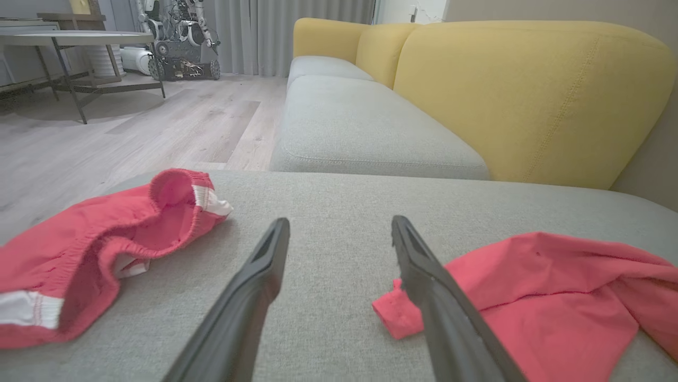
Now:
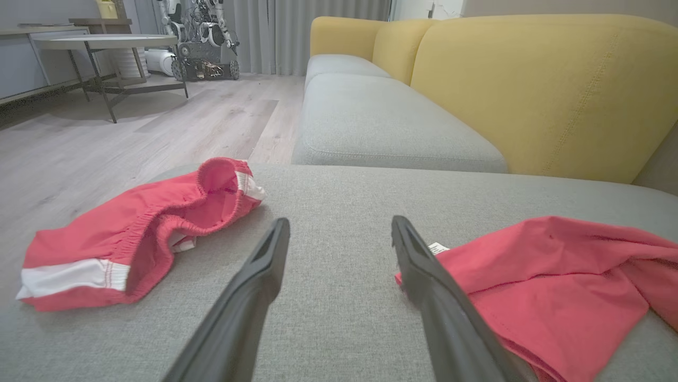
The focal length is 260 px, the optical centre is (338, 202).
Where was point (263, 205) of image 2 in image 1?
[230, 219]
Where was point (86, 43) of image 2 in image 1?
[53, 39]
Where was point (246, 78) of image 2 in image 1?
[227, 78]
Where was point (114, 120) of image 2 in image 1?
[84, 120]
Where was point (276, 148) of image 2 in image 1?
[256, 151]
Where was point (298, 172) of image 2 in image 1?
[272, 180]
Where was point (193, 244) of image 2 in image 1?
[145, 267]
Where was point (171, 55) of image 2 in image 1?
[148, 53]
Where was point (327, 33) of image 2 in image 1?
[310, 35]
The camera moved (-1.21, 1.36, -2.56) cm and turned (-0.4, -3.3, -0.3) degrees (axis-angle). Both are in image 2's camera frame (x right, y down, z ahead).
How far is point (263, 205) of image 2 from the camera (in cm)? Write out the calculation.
Match in image 1: (230, 219)
Lens distortion: small
Without the rotation = (230, 219) rotated by (0.4, 3.3, 0.3) degrees = (247, 216)
Shift in x = 247 - 263 = -16 px
Pixels from centre = 247 - 338 = -91 px
Depth = (focal length × move right - pixels from centre × move ahead) / shift = (260 × (-1.21) - (-91) × (-2.56)) / (-16) = (-314.6 - 232.96) / (-16) = -547.56 / (-16) = 34.2 cm
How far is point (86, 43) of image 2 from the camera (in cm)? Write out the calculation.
Match in image 1: (53, 39)
Lens distortion: too large to triangulate
Estimated depth ≈ 133.5 cm
